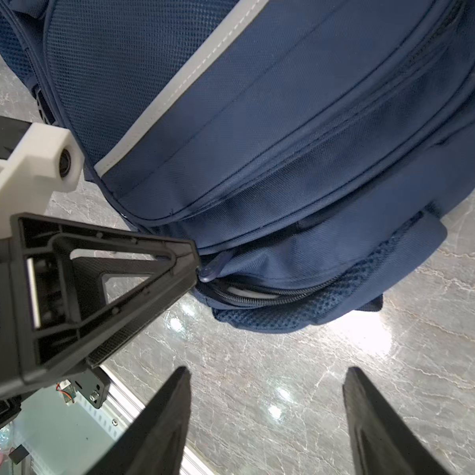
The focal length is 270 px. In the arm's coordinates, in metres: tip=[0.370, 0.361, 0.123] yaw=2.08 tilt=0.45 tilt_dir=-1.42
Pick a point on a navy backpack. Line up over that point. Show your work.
Navy backpack: at (286, 132)
Spot straight below the gripper: (309, 294)
Offset right in the image: about -0.014 m
Offset up in the image: about 0.081 m
Image right, in the arm's axes = (cos(yaw), sin(yaw)) = (cos(2.08), sin(2.08)) = (-0.487, 0.873)
Image up, in the arm's axes = (-sin(yaw), cos(yaw)) = (-0.873, -0.487)
Move = offset right * image right + offset up * image up = -0.014 * (-0.487, 0.873) + 0.081 * (-0.873, -0.487) = (-0.064, -0.052) m
Target = tip + move = (0.370, 0.361) + (-0.064, -0.052) = (0.306, 0.309) m
Length of the move = sqrt((-0.064)^2 + (-0.052)^2) = 0.082 m
Lined up before moving (within 0.02 m)? 0.082 >= 0.02, so no
